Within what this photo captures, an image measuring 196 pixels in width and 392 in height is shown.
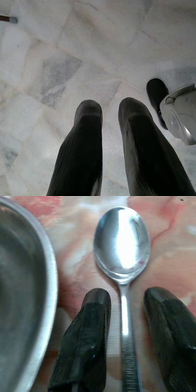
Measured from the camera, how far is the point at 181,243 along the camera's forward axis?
126 mm

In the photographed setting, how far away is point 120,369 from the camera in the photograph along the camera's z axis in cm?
8.9

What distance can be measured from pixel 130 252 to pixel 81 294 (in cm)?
4.8

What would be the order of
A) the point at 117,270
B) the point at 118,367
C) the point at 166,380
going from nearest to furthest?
the point at 166,380, the point at 118,367, the point at 117,270

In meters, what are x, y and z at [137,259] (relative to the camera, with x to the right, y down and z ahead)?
(0.028, -0.024, 0.118)

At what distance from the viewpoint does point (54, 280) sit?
3.11 inches

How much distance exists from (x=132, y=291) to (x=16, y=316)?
0.07 metres

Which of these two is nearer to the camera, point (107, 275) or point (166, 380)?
point (166, 380)

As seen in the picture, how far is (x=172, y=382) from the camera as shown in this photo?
0.06m

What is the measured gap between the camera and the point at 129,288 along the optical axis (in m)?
0.11

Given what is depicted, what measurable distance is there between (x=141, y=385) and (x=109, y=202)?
0.492 ft

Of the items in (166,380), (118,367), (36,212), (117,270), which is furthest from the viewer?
(36,212)

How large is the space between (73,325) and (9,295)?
0.218ft

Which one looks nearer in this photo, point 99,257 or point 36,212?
point 99,257

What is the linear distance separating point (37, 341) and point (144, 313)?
2.58 inches

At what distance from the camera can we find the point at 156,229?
0.438 feet

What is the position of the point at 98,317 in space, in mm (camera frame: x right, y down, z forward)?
(0, 10, 68)

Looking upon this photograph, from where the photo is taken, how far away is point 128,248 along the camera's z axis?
0.394ft

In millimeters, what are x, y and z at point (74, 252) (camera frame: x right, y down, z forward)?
(-17, -31, 125)

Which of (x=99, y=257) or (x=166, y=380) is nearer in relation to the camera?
(x=166, y=380)

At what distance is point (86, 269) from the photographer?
0.12 metres

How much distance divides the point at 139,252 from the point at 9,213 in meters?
0.10

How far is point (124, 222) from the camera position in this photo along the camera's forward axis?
0.13m
